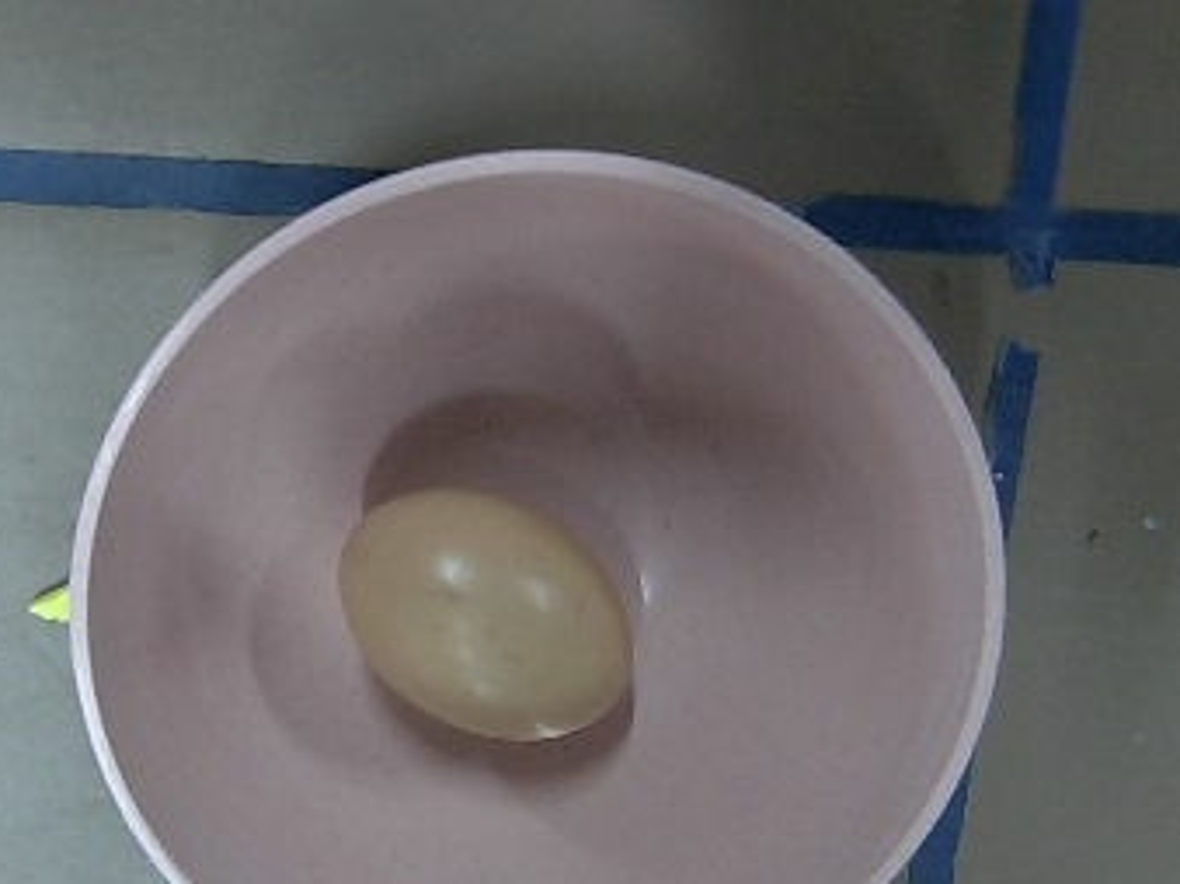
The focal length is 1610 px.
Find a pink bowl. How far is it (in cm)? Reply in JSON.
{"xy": [621, 346], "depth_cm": 30.0}
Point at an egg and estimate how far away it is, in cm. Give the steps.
Location: (489, 617)
Edge pixels: (346, 544), (629, 686)
Apparent size = √((629 − 346)² + (686 − 544)²) = 317 px
Actual size ≈ 5.8 cm
Distance = focal length × actual size ÷ apparent size = 1610 × 5.8 ÷ 317 = 29.5 cm
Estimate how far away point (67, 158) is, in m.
0.302
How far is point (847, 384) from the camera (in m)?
0.266
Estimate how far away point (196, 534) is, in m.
0.289
